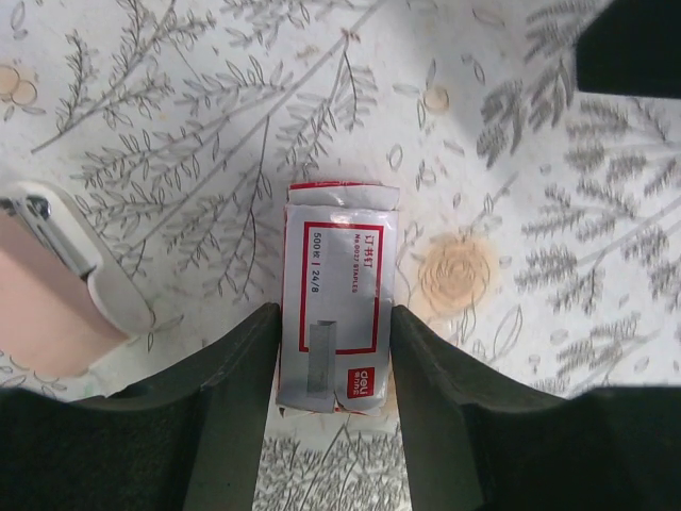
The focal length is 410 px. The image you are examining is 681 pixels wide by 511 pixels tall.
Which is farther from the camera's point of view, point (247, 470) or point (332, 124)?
point (332, 124)

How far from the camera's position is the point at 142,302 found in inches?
5.67

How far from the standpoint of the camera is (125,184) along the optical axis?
0.473 feet

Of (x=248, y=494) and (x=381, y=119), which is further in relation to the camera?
(x=381, y=119)

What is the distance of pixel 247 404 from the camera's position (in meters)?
0.102

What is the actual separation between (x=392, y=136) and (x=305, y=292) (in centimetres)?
6.4

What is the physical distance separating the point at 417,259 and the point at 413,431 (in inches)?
2.63

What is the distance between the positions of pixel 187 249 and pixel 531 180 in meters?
0.128

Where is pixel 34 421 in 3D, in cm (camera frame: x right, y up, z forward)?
(-2.8, -1.4, 3.7)

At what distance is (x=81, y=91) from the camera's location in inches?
5.55

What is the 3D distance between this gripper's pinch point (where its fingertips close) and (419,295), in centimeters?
3.3

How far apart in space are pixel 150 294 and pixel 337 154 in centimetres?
8.4

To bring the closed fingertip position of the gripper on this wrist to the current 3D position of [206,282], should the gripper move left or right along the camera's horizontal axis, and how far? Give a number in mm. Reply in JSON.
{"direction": "left", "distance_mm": 45}

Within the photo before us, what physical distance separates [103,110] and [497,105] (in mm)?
140

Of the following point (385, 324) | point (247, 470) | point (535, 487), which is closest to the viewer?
point (535, 487)

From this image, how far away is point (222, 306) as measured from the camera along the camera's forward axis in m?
0.150

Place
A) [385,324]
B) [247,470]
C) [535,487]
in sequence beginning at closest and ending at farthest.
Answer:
1. [535,487]
2. [247,470]
3. [385,324]

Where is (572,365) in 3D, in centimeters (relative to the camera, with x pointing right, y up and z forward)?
(9.0, -4.1, 16.0)

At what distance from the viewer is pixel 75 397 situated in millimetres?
149

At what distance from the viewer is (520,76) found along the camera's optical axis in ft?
0.494

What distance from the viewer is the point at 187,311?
0.149m

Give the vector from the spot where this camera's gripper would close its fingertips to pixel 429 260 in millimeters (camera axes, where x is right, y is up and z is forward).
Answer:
(36, 19, 4)

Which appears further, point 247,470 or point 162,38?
point 162,38

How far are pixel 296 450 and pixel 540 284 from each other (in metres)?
0.112

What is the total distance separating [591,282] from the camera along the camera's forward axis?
0.519ft

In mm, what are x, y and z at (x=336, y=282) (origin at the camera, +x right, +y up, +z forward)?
(-2, -7, 134)

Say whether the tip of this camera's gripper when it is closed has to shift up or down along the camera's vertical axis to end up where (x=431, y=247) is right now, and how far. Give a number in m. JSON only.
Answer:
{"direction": "up", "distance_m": 0.024}
